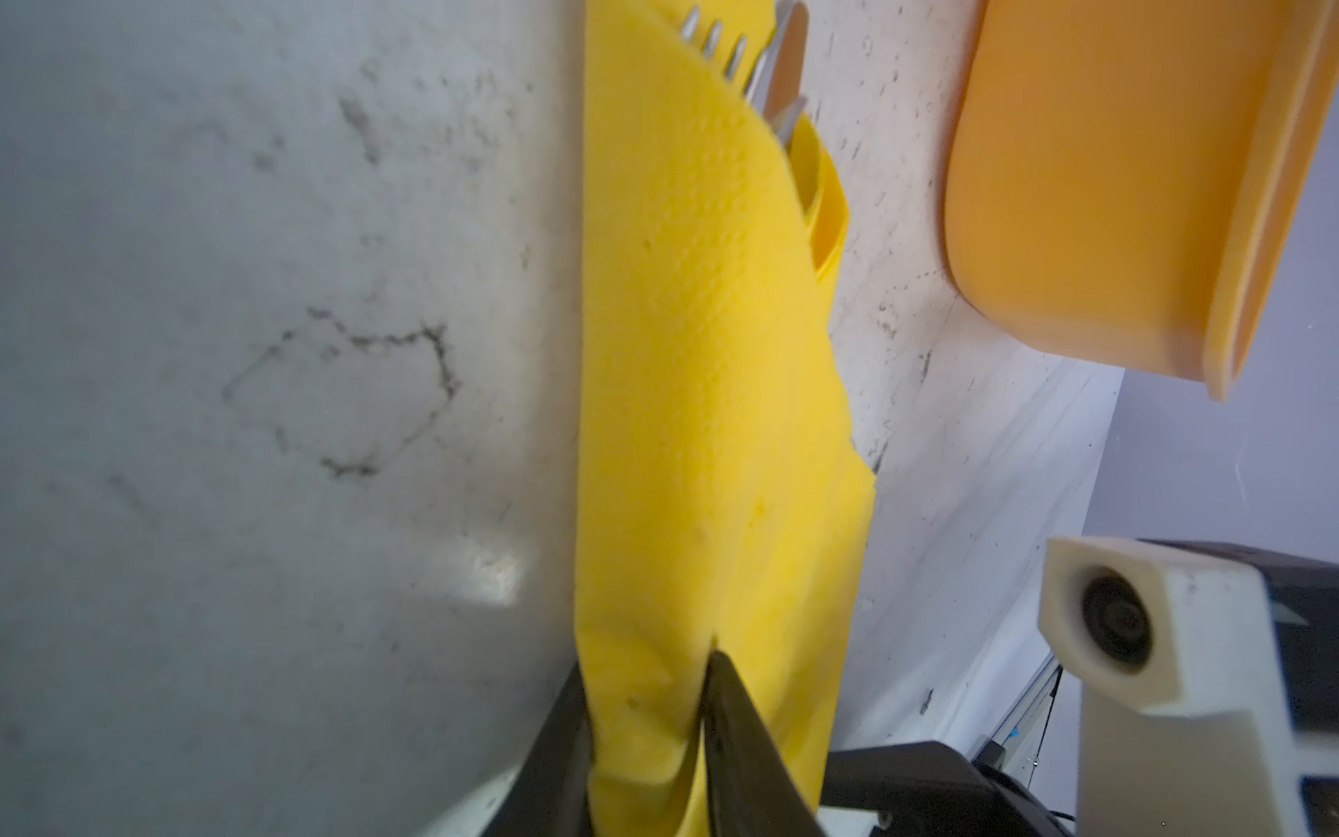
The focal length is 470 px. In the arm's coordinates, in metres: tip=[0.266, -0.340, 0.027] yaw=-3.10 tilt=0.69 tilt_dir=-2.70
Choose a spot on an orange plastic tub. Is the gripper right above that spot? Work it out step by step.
Orange plastic tub: pixel (1141, 123)
Where the gripper would land: (652, 684)
Error right in the image ≈ 0.100 m
Error up in the image ≈ 0.105 m
Image right, in the arm's axes = (cos(yaw), sin(yaw)) = (cos(-3.10), sin(-3.10)) = (-0.999, -0.042)
Image up, in the arm's axes = (-sin(yaw), cos(yaw)) = (0.042, -0.999)
Move = error right · image right + error up · image up = 0.100 · (-0.999, -0.042) + 0.105 · (0.042, -0.999) = (-0.095, -0.109) m
New position = tip + move = (0.266, -0.340) + (-0.095, -0.109) = (0.171, -0.449) m
Distance to move = √((-0.095)² + (-0.109)²) = 0.145 m
Lined up (within 0.02 m)? 0.145 ≥ 0.02, so no
